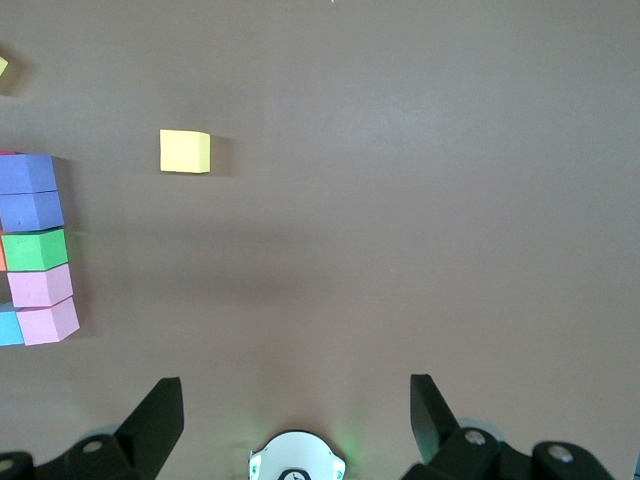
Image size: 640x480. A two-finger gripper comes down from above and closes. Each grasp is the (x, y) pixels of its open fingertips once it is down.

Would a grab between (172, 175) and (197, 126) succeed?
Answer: Yes

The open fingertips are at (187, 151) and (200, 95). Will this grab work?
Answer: No

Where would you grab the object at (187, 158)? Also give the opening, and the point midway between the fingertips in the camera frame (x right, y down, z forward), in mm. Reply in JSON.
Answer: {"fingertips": [[185, 128], [188, 175]], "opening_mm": 74, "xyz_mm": [-218, -144, 623]}

